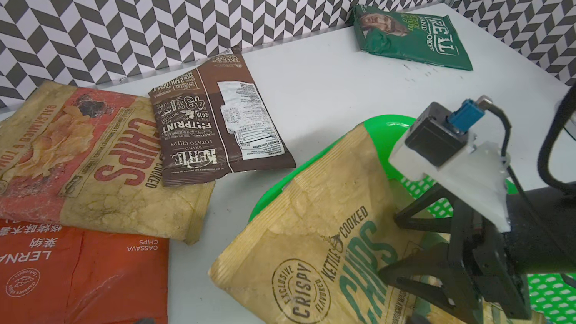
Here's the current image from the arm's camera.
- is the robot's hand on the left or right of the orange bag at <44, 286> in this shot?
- Right.
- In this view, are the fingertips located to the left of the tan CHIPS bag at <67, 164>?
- No.
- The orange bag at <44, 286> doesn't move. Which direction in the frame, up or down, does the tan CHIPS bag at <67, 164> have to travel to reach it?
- Down.
